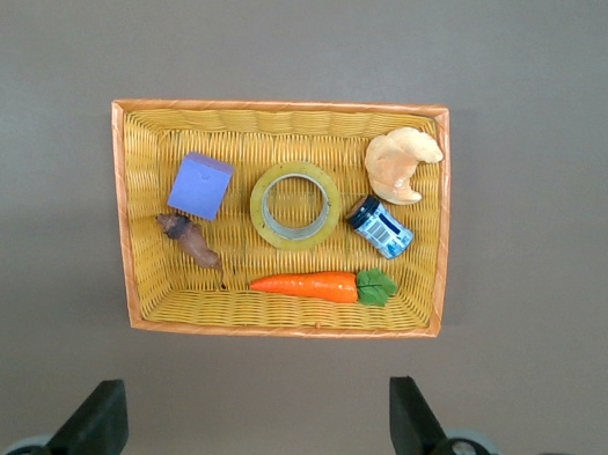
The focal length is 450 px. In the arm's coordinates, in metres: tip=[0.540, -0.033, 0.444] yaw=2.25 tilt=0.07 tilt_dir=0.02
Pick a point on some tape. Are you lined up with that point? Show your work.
Tape: at (284, 237)
Spot straight below the gripper: (290, 211)
Gap right in the picture ≈ -0.007 m
Gap up in the picture ≈ -0.028 m
Picture right, in the arm's axes = (cos(yaw), sin(yaw)) = (cos(2.25), sin(2.25)) = (-0.628, 0.778)
Picture up, in the arm's axes = (-sin(yaw), cos(yaw)) = (-0.778, -0.628)
Move = gap right × picture right + gap up × picture up = -0.007 × (-0.628, 0.778) + (-0.028) × (-0.778, -0.628) = (0.026, 0.012) m
New position = tip + move = (0.540, -0.033) + (0.026, 0.012) = (0.566, -0.021) m
Length of the move = √(0.026² + 0.012²) = 0.029 m
Lined up (within 0.02 m)? 0.029 ≥ 0.02, so no
